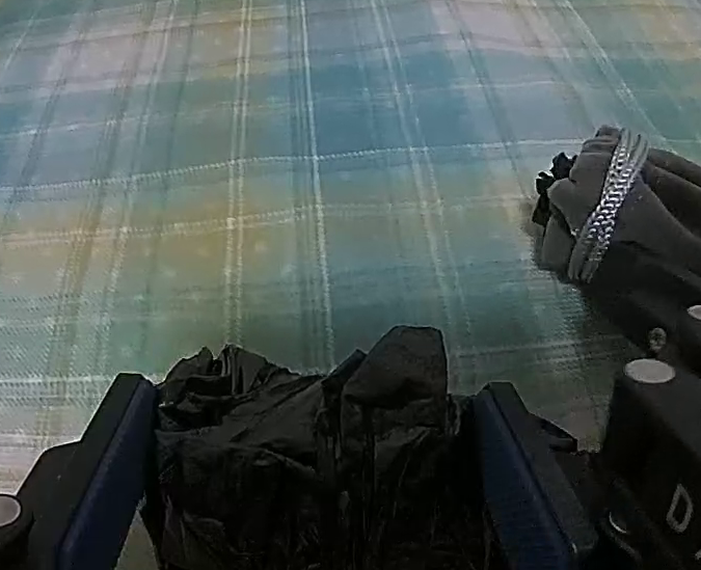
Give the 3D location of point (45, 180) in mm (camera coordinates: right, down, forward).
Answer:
(-102, -34, 195)

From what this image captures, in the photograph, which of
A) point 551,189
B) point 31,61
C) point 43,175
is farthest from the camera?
point 31,61

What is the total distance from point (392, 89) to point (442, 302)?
9.1cm

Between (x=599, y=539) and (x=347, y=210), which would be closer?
(x=599, y=539)

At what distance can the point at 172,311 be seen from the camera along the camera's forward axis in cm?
16.4

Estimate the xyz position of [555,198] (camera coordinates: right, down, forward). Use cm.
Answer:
(5.0, -2.0, 15.0)

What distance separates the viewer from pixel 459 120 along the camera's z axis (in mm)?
208

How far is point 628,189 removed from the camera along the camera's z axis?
13.8cm

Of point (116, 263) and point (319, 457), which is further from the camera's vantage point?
point (116, 263)

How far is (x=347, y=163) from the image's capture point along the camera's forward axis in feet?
0.644

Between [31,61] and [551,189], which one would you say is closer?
[551,189]

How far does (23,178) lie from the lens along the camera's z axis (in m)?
0.196

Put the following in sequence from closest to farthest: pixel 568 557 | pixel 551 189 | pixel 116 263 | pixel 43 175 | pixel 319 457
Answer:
pixel 568 557, pixel 319 457, pixel 551 189, pixel 116 263, pixel 43 175

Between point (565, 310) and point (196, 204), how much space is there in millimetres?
111

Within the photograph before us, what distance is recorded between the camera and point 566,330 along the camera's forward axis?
15.9 cm

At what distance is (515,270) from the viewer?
17.0cm

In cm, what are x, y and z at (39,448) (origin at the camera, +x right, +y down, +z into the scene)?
(-7.5, 4.1, 14.0)

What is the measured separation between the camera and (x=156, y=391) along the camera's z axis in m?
0.118

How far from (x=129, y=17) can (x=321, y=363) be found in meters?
0.197

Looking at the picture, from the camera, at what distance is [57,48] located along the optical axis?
0.246m

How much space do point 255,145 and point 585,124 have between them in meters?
0.114

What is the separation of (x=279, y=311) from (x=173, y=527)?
0.234 ft
